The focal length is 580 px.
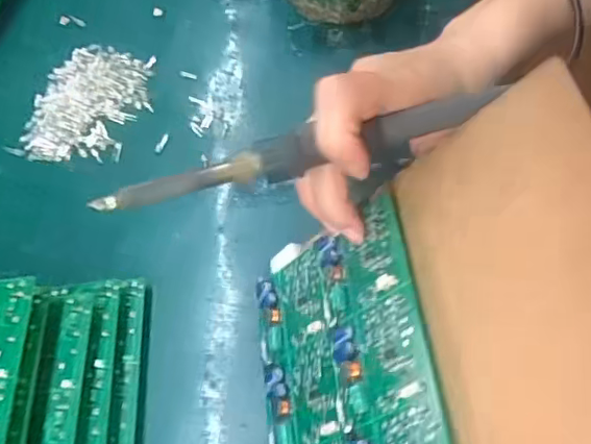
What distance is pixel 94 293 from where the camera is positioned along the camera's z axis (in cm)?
33.1

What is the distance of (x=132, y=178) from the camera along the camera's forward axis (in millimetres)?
383

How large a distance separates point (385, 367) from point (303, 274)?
0.246 ft

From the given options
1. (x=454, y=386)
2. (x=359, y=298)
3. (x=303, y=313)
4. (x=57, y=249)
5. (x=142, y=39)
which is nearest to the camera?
(x=454, y=386)

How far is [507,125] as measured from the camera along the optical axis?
22.8 centimetres

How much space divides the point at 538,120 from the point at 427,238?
7.2 centimetres

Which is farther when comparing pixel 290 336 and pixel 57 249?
pixel 57 249

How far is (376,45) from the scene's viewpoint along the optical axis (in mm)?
407

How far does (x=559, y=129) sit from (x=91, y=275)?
0.273 metres

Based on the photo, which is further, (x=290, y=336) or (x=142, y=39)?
(x=142, y=39)

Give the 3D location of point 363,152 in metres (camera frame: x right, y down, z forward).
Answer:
(0.029, -0.029, 0.236)

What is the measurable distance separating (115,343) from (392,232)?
0.515ft

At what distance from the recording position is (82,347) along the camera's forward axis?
1.029ft

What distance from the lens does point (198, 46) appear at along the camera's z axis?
1.365 ft

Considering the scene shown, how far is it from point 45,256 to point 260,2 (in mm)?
220

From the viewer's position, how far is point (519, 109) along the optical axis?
0.223 m

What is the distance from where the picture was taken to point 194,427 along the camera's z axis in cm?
32.0

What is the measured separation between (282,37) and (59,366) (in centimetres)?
24.6

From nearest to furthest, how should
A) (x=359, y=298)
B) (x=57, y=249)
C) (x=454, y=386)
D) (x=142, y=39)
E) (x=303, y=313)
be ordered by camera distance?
(x=454, y=386) < (x=359, y=298) < (x=303, y=313) < (x=57, y=249) < (x=142, y=39)

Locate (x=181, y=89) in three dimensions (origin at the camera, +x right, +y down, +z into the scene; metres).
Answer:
(-0.072, -0.091, 0.405)

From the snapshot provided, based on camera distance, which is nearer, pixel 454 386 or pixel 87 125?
pixel 454 386

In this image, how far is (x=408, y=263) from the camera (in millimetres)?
254

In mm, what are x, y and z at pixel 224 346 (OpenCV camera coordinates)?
(-33, 65, 332)
